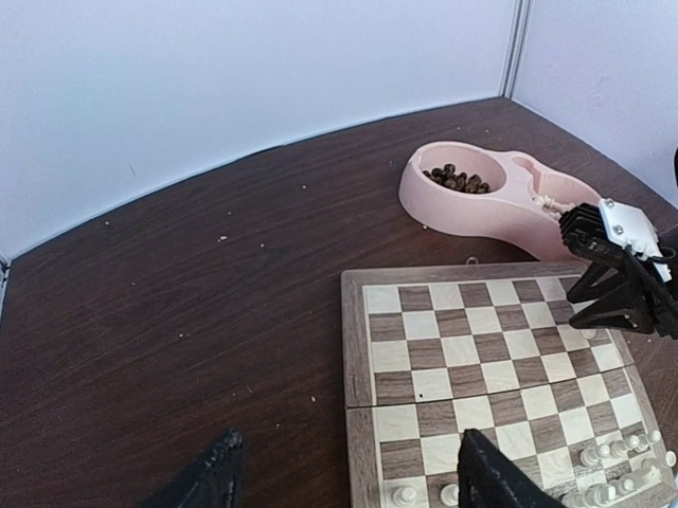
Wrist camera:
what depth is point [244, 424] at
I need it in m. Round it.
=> It's about 0.27 m away.
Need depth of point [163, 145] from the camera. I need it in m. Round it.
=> 0.50 m.
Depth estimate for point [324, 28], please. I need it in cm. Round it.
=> Depth: 50 cm.
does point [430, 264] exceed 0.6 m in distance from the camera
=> No
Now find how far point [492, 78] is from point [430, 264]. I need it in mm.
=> The distance is about 649 mm.
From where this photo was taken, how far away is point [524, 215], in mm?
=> I'd estimate 389 mm.
